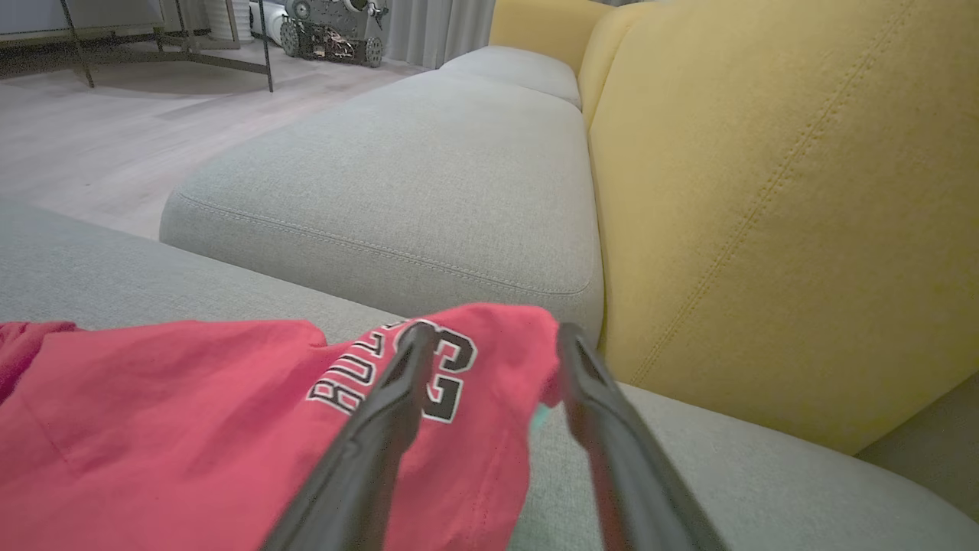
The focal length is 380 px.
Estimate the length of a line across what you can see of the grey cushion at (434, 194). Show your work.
Actual span: about 53.6 cm
Endpoints: (202, 168), (594, 213)
Span in pixels = sqrt((594 - 202)^2 + (213 - 168)^2) = 395 px
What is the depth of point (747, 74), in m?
0.32
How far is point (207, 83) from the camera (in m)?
1.78
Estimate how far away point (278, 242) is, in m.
0.42
